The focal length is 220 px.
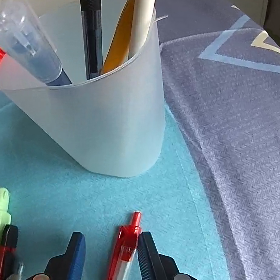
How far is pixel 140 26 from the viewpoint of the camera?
3.06 inches

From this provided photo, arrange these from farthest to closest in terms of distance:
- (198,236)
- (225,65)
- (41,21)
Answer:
(225,65), (198,236), (41,21)

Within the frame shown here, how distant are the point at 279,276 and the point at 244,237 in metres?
0.039

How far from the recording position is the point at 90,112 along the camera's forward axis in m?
0.081

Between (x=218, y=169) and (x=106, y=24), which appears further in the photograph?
(x=218, y=169)

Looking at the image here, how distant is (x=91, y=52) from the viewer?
0.364 feet

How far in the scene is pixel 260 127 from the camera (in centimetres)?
15.2

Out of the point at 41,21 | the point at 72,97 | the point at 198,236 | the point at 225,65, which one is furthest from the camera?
the point at 225,65

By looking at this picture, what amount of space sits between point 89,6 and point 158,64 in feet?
0.154

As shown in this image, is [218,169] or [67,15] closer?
[67,15]

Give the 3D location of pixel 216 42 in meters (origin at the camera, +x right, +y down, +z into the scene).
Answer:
(0.080, -0.103, 0.200)

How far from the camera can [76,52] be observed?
4.57 inches

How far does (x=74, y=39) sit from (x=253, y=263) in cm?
17.1

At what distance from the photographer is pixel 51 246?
13.1 cm

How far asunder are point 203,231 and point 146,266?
51mm

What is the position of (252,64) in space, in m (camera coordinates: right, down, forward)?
(0.109, -0.077, 0.182)

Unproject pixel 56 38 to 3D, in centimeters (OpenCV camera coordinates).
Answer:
(-4.4, -5.9, 10.7)

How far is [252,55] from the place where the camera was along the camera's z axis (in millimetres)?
188

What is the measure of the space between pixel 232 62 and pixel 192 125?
3.35 inches

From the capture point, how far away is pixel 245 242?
0.116m

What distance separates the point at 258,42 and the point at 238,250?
20.6cm

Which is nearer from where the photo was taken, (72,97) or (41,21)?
(72,97)

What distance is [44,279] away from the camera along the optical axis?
0.210 feet
